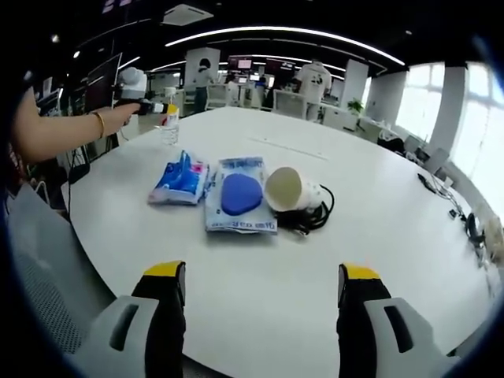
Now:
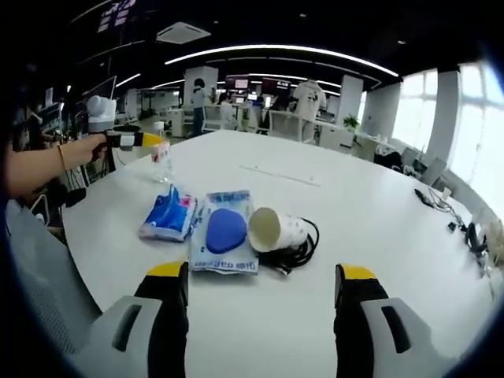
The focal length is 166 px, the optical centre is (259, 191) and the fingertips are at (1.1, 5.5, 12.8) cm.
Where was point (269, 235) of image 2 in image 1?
[289, 194]
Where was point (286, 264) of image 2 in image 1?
[304, 225]
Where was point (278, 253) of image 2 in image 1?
[296, 213]
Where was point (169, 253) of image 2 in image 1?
[183, 216]
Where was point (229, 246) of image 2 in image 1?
[245, 207]
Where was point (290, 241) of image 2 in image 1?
[308, 202]
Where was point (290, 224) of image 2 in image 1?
[308, 184]
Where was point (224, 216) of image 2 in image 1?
[237, 180]
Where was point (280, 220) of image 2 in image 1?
[301, 178]
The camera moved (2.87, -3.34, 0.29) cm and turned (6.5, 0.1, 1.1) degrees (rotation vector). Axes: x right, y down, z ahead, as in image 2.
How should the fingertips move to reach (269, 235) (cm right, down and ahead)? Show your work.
In image 1: (289, 194)
Lens distortion: small
With the camera's turn undone = (289, 194) rotated by (-6.5, -0.1, -1.1) degrees = (289, 212)
Shift in y = 212 − 235 = -23 px
Pixels from centre = 212 − 191 = 21 px
Depth = (focal length × move down − pixels from centre × move ahead) / shift = (166 × (-3.34) − 21 × 0.29) / (-23) = (-554.44 − 6.09) / (-23) = -560.53 / (-23) = 24.4 cm
Right of the camera = (x − centre x) × depth / focal length = (269 − 259) × 24.4 / 166 = 1.5 cm
Down from the camera = (y − centre y) × depth / focal length = (235 − 191) × 24.4 / 166 = 6.5 cm
From the fingertips = (right, down, depth) − fingertips = (1.5, 6.5, 24.4) − (1.1, 5.5, 12.8) = (0.4, 1.0, 11.6) cm
Between the fingers? no
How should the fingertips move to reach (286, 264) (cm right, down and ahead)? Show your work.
In image 1: (304, 225)
Lens distortion: too large to triangulate
Estimated depth ≈ 24.5 cm
Right of the camera ≈ 4.2 cm
Down from the camera ≈ 11.5 cm
From the fingertips = (right, down, depth) − fingertips = (4.2, 11.5, 24.5) − (1.1, 5.5, 12.8) = (3.1, 6.0, 11.7) cm
Between the fingers? no
